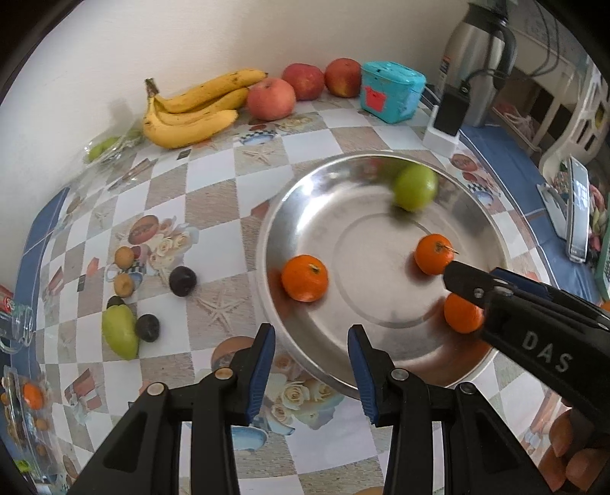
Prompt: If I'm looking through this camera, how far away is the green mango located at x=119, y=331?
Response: Approximately 154mm.

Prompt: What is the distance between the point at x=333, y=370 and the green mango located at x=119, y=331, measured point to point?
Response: Approximately 187mm.

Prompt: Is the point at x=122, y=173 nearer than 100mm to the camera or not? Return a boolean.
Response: False

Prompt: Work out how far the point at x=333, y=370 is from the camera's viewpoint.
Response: Approximately 146mm.

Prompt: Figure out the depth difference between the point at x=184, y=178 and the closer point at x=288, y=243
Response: Approximately 57mm.

